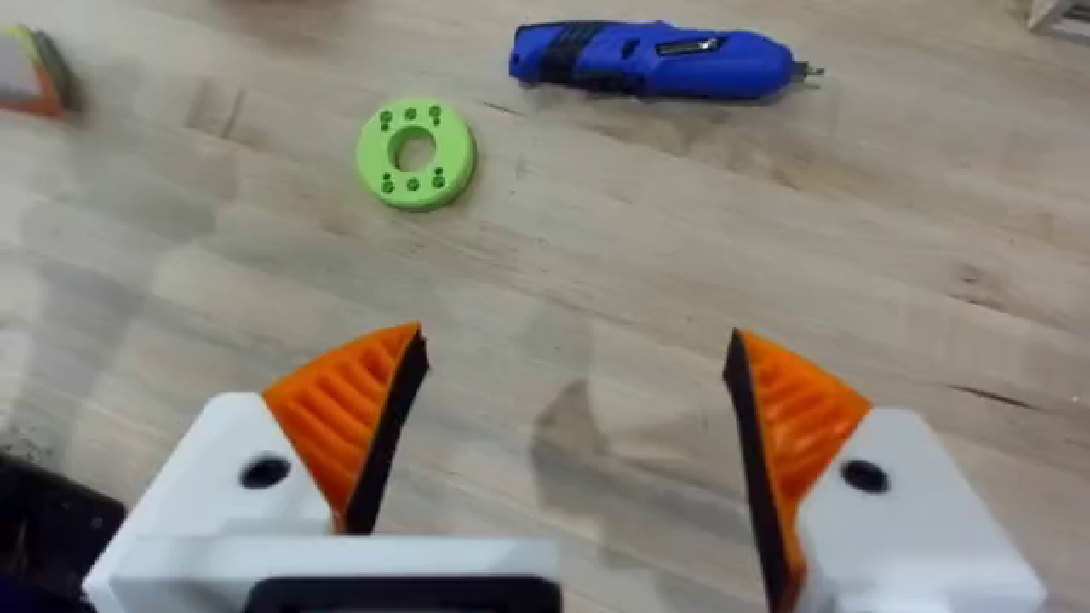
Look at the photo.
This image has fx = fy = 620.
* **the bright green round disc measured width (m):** 0.091
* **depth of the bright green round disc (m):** 0.467
